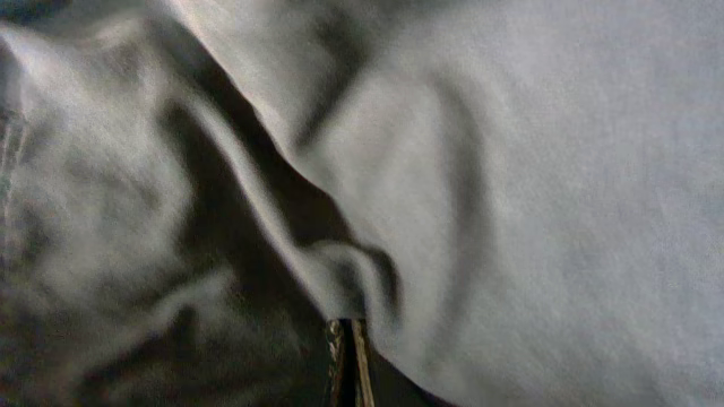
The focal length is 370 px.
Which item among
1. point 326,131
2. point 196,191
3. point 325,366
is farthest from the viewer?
point 196,191

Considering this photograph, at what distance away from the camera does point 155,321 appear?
0.125 metres

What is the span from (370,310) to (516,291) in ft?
0.116

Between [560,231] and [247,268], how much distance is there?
0.088 m

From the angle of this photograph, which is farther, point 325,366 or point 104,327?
point 104,327

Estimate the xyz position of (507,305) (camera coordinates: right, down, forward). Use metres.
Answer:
(0.033, 0.023, 0.081)

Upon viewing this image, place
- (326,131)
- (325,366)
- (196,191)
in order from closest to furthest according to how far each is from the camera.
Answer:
(325,366) < (326,131) < (196,191)

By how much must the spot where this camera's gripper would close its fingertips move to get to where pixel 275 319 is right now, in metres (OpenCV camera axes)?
(-0.025, 0.000, 0.015)

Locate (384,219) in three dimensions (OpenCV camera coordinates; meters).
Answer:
(0.007, 0.004, 0.094)

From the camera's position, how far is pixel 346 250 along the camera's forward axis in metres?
0.099

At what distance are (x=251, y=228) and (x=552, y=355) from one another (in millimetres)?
88

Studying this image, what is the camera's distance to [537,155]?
0.078 metres

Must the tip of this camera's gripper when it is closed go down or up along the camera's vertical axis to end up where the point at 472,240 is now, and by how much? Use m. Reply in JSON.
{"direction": "up", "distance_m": 0.026}

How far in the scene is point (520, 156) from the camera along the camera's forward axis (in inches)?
3.12

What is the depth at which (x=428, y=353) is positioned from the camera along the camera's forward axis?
88mm

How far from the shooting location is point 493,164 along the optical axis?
0.082 m

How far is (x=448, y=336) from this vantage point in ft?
0.283

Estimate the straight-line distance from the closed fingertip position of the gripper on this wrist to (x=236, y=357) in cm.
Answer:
4.5

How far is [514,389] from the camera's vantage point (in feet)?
0.264

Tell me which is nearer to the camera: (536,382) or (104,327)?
(536,382)

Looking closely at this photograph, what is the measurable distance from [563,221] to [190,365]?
120 mm

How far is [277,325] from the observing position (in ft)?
0.360

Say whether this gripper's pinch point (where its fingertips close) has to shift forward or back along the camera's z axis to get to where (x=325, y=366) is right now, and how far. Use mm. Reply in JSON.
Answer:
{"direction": "back", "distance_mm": 28}

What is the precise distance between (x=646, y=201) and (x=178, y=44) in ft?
0.464

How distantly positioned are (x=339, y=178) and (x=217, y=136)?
0.163 ft

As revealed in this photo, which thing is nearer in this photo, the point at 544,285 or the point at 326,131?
the point at 544,285

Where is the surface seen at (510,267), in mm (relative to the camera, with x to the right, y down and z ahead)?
(33, 14, 80)
